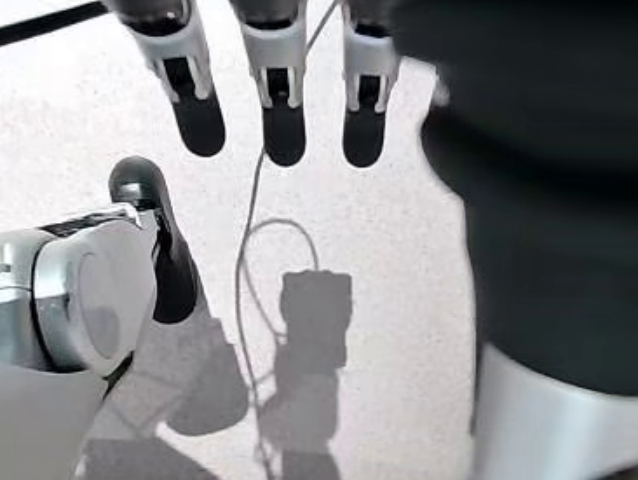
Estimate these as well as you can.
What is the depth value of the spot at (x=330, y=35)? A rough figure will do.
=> roughly 25 inches
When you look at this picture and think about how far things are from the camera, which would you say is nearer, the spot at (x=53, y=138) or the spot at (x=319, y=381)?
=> the spot at (x=53, y=138)
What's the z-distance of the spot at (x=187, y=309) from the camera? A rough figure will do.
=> roughly 25 inches
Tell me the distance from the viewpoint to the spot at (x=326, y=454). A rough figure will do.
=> roughly 28 inches
